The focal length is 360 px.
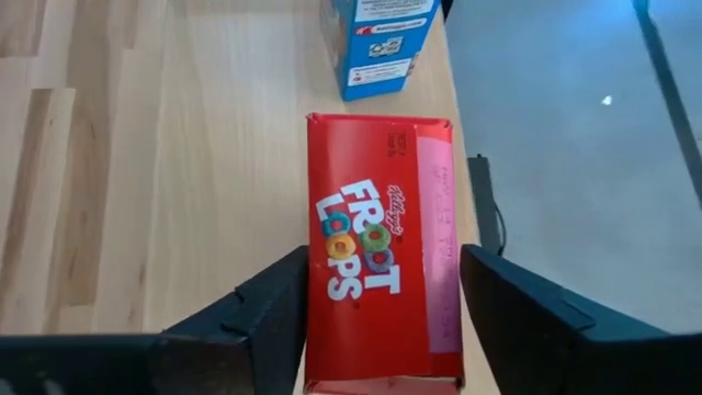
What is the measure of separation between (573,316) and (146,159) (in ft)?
1.324

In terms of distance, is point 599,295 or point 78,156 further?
point 599,295

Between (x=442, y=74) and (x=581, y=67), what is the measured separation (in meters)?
1.531

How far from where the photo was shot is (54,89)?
1.248 feet

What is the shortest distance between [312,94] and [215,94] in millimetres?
63

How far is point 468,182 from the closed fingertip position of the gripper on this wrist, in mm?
134

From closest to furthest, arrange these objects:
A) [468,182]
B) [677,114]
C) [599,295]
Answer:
[468,182] → [599,295] → [677,114]

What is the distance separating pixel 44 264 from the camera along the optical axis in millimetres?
334

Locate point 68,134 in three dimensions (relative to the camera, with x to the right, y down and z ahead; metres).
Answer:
(-0.303, -0.066, 0.369)

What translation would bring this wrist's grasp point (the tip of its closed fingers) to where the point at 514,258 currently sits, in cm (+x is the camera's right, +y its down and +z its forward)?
(52.8, 18.9, 110.2)

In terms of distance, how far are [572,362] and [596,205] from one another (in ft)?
4.834

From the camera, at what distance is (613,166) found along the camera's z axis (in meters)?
1.322

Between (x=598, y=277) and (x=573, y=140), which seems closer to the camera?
(x=598, y=277)

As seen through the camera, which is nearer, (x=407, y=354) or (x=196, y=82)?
(x=407, y=354)

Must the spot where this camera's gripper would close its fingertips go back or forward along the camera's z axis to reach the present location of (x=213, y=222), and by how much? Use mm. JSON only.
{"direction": "forward", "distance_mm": 100}

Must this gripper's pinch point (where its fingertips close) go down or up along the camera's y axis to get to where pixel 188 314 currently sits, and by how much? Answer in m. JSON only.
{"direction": "down", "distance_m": 0.046}

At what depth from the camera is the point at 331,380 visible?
8.1 cm

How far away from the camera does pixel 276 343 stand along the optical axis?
0.073 meters

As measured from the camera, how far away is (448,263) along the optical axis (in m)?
0.091

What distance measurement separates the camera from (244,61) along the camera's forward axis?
0.779ft

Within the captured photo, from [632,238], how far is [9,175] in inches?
63.41

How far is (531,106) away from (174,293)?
1.463 metres

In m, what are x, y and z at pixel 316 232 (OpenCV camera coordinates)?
(-0.010, 0.009, 0.089)

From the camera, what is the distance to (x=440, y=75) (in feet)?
0.795

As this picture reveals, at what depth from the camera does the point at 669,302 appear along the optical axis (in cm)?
119.8

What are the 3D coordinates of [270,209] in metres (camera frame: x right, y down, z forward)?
(-0.052, 0.007, 0.213)

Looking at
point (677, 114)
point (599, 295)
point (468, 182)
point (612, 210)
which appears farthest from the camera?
point (677, 114)
